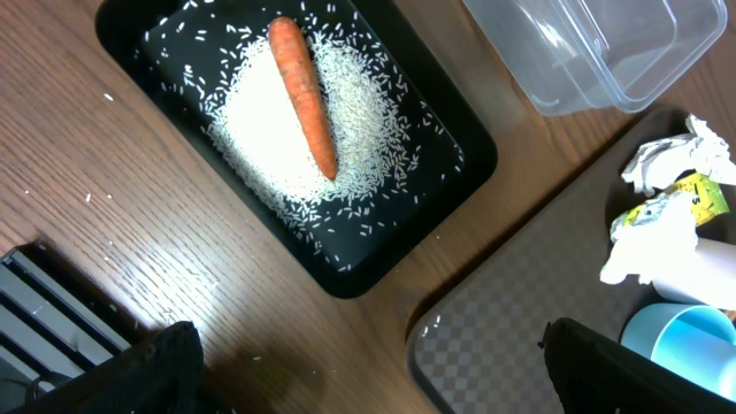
(1) Is my end effector aligned on the black tray at pixel (461, 147) inside 4 cm? (yes/no)
Solution: No.
(2) Work out how much the end effector should move sideways and vertically to point at the carrot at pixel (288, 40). Roughly is fine. Reply in plain English.
Solution: Centering the claw on the carrot means moving it 6 cm left and 6 cm up.
(3) remaining gripper advance to the carrot? Roughly is fine. Reply in plain English.
Solution: Moving straight along its axis, the tool tip reaches the level of the carrot after 24 cm.
(4) Need depth of the black tray at pixel (461, 147) from the camera. Roughly is fine. Reply in plain English.
Solution: The camera is separated from the black tray at pixel (461, 147) by 34 cm.
